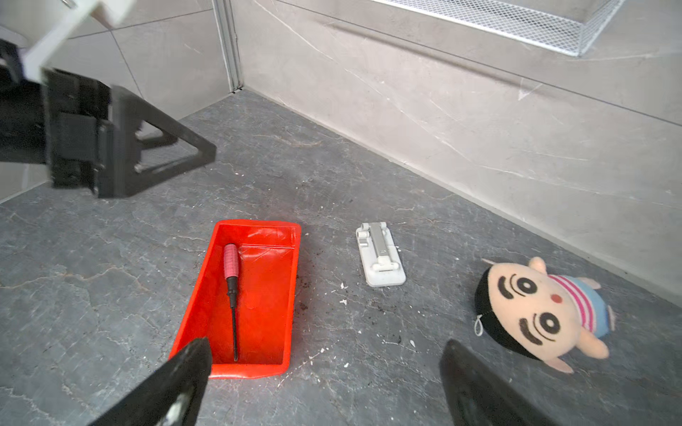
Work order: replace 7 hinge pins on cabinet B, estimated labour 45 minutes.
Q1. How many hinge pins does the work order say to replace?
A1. The work order says to replace 7 hinge pins.

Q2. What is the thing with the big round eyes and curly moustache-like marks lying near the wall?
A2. It is a soft toy with a cartoon face.

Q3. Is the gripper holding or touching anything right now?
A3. No, the gripper does not appear to be holding or touching anything.

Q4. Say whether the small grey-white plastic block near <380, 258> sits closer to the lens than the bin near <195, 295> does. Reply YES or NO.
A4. NO.

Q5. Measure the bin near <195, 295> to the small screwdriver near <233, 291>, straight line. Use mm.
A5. 56

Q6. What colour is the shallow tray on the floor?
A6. Bright red-orange

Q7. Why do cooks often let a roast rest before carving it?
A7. Resting helps the meat hold on to its juices when it is cut.

